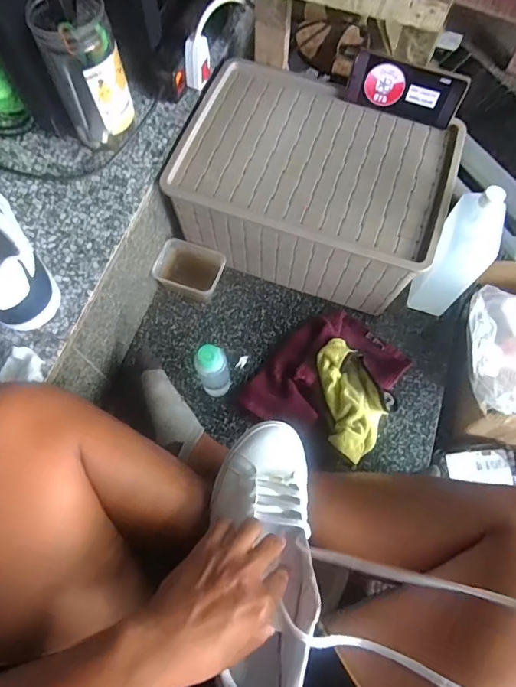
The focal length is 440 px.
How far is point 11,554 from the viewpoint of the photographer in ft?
1.284

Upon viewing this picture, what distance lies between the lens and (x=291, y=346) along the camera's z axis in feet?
2.262

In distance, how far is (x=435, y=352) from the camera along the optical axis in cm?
73.3

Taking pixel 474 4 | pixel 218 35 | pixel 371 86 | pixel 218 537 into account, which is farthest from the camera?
pixel 474 4

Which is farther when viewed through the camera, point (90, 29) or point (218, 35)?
point (218, 35)

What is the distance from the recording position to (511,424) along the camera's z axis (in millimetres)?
674

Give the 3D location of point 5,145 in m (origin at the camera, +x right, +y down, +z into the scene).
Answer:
(-0.367, -0.288, 0.642)

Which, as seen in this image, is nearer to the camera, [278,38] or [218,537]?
[218,537]

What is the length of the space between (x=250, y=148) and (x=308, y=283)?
0.731 feet

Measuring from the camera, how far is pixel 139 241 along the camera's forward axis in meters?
0.636

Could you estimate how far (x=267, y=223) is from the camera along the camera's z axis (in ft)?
2.022

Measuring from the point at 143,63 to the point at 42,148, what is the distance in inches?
7.43

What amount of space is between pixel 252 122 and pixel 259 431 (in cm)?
46.3

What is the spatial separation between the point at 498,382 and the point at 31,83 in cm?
73.1

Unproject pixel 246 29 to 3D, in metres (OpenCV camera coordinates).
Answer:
(-0.021, -0.549, 0.772)

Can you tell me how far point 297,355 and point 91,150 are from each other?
0.424 metres

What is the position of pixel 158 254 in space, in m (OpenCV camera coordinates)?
(-0.160, -0.144, 0.713)

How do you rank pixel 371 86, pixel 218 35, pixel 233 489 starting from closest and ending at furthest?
pixel 233 489
pixel 371 86
pixel 218 35

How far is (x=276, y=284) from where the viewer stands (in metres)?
0.768

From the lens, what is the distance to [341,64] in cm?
73.5

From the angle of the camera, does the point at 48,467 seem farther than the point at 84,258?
No

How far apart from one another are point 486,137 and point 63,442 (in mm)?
802

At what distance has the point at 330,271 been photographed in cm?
65.8
